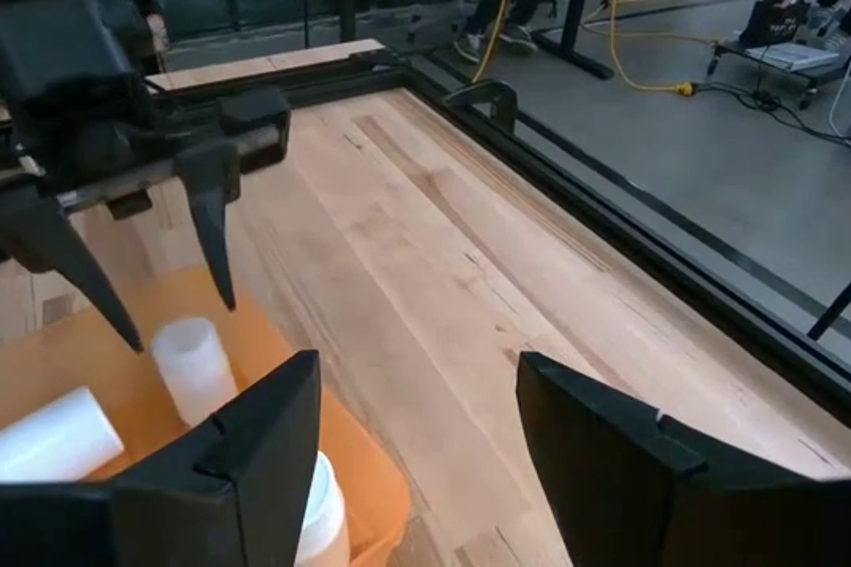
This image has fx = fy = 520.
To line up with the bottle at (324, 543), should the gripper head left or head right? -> left
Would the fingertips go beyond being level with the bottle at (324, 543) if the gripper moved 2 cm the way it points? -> No.
